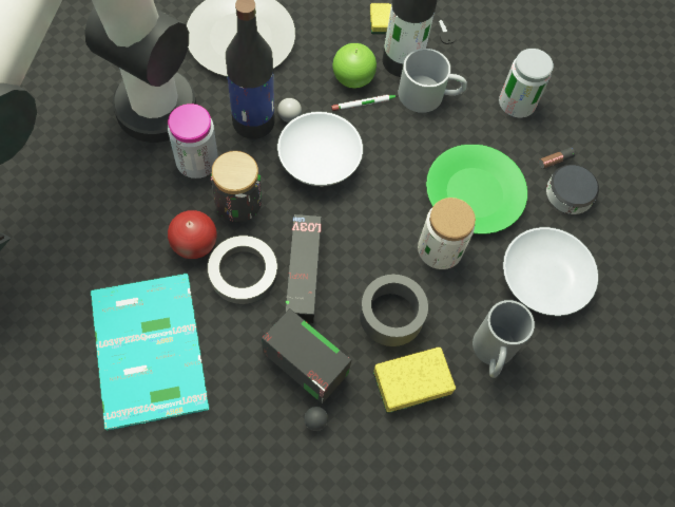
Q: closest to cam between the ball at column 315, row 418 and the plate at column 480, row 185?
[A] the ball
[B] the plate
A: [A] the ball
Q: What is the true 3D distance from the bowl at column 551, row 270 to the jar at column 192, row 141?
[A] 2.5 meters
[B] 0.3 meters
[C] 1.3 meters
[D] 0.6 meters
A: [D] 0.6 meters
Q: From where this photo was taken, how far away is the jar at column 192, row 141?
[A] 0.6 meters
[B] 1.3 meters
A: [B] 1.3 meters
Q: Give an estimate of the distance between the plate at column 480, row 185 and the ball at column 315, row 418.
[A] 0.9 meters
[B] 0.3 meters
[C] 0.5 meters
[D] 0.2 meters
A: [C] 0.5 meters
